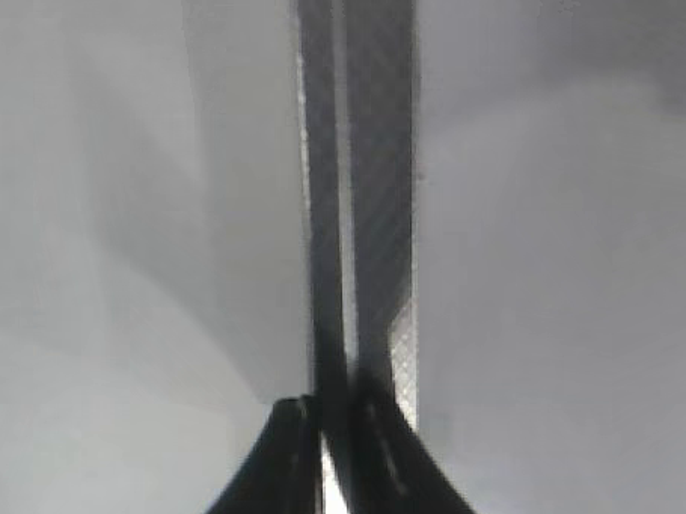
Query: Is pixel <659, 23> at a shallower depth than pixel <484, 443>? (Y/N)
Result: Y
Query: So how far away from us is pixel <563, 205> in this picture?
Result: 0.133 metres
Query: Which is the more faraway one, pixel <260, 234> or pixel <303, 498>?
Result: pixel <260, 234>
Query: How far off is pixel <260, 234> from pixel <323, 61>?
Result: 0.032 metres
Query: Find the real distance, not the image one, between pixel <484, 443> and pixel <659, 23>.
Result: 0.082 metres
Query: Is pixel <160, 80> nearer than 0.2 metres to the camera or not? (Y/N)
Result: Y
Query: Find out if pixel <323, 61> is farther than 0.17 metres from the camera
(Y/N)
Result: N
